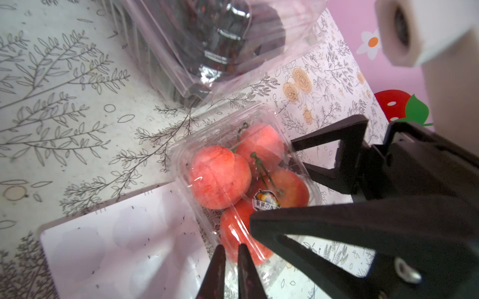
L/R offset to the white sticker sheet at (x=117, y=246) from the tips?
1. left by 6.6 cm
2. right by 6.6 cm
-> 1
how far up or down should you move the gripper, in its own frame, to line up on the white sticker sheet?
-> Up by 0.2 cm.
